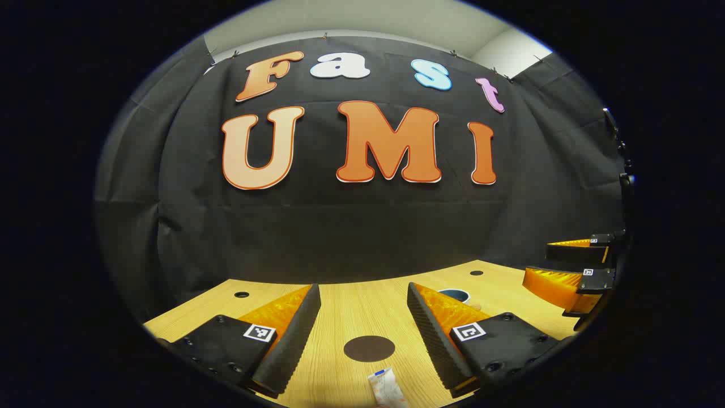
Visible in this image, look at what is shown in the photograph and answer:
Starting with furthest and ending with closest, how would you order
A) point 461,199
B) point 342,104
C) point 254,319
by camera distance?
point 461,199 > point 342,104 > point 254,319

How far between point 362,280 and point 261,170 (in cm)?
54.4

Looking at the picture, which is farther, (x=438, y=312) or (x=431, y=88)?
(x=431, y=88)

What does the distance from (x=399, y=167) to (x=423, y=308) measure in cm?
53.0

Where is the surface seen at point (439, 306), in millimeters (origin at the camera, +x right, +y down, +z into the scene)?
(50, 71, 93)

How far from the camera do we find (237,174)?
475 millimetres

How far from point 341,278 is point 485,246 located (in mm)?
639

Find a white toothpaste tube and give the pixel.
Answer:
(387, 388)

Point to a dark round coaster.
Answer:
(369, 348)

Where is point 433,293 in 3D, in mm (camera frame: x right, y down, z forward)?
(52, 70, 112)

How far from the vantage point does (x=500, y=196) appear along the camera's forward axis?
0.645 meters

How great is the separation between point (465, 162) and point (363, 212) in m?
0.452

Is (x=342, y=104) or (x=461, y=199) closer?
(x=342, y=104)

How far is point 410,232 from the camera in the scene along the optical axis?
613 mm

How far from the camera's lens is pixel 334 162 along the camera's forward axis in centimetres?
53.0

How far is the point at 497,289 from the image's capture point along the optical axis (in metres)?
0.379

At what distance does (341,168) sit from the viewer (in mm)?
535

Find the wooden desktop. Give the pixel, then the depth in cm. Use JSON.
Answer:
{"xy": [339, 317], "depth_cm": 36.4}

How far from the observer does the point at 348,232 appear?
0.578m

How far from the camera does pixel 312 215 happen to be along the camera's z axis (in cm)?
54.9
